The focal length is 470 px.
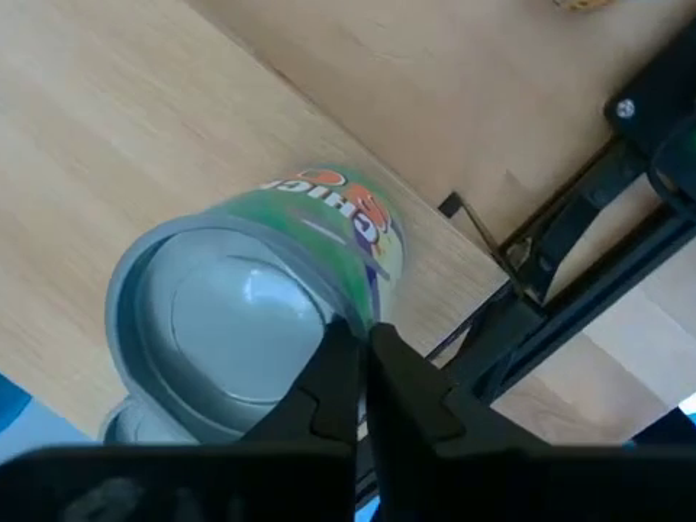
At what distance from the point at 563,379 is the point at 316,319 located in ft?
1.001

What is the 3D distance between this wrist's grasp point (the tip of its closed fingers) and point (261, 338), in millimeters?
26

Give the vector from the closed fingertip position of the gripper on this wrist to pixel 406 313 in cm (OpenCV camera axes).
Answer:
(2.0, 0.3, 8.3)

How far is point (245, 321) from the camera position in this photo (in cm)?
11.6

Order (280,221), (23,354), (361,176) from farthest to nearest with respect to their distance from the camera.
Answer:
(23,354) > (361,176) > (280,221)

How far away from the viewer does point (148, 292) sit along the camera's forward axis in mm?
119

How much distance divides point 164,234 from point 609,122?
0.270 meters

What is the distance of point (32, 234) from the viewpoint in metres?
0.196

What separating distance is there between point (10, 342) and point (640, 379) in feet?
1.306

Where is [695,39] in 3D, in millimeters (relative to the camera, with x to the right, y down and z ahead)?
(186, -119, 262)

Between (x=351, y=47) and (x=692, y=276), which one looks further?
(x=692, y=276)

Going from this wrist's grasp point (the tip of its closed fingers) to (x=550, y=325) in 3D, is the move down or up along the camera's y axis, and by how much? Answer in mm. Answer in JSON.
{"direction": "down", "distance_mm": 24}

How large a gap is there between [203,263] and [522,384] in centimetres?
31.3

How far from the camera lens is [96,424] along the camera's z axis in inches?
8.99

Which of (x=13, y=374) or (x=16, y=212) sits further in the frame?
(x=13, y=374)

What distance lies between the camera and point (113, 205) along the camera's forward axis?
18.8cm

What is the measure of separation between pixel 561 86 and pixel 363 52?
0.406 ft

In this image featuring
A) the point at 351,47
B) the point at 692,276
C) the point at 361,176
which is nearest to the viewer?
the point at 361,176

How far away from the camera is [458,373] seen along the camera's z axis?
20.2cm

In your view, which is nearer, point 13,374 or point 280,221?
point 280,221

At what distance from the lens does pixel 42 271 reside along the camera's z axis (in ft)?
0.663

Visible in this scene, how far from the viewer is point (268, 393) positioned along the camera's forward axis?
12.2 cm

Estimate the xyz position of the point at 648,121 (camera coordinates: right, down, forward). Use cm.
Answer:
(16.8, -7.9, 27.2)

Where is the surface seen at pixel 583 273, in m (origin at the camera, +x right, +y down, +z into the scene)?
(0.155, 0.008, 0.320)

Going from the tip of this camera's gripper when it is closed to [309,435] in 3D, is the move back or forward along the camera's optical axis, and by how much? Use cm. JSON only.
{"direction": "back", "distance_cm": 5.3}

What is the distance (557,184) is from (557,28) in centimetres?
9.4

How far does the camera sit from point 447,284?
18.7 centimetres
